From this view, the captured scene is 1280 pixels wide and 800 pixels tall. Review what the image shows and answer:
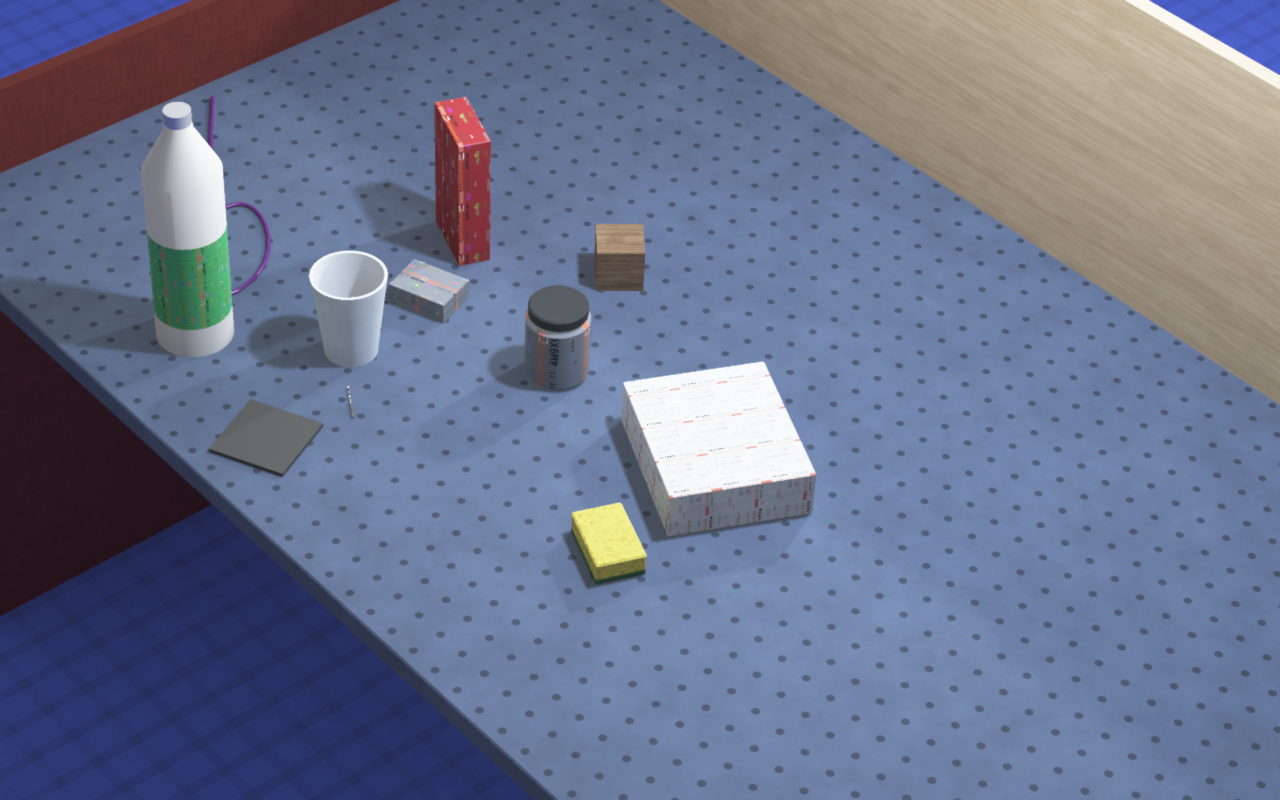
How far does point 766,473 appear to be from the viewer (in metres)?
2.993

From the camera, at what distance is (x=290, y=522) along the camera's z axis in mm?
2990

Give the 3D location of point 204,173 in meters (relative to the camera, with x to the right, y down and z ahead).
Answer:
(-0.471, -0.245, 3.039)

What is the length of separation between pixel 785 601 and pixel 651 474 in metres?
0.213

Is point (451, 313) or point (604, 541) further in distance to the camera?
point (451, 313)

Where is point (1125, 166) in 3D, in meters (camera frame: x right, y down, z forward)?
(0.557, -0.268, 3.226)

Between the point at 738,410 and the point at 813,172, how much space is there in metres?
0.532

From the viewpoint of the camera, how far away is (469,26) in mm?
3708

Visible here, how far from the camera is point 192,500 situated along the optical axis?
3.999m

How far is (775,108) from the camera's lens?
3.596 metres

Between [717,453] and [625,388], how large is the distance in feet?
0.469

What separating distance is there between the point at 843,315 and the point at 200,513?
1164 millimetres

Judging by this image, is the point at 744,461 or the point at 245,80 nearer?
the point at 744,461

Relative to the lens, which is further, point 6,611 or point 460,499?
point 6,611

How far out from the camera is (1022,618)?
292.6cm

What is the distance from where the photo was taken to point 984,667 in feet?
9.421

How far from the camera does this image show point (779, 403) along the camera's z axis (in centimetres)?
307.8

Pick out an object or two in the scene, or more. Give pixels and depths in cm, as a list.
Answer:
- box [428,290]: 324.9 cm
- sponge [608,543]: 294.4 cm
